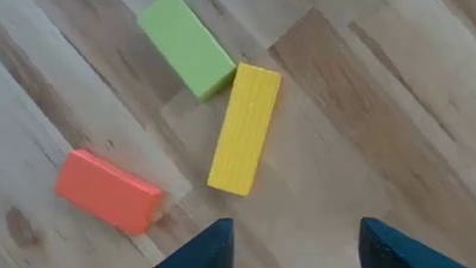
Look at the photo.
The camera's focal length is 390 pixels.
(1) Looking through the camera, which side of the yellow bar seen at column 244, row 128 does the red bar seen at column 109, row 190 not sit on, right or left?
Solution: right
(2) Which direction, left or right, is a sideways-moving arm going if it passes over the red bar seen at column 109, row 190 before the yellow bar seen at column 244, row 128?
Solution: right
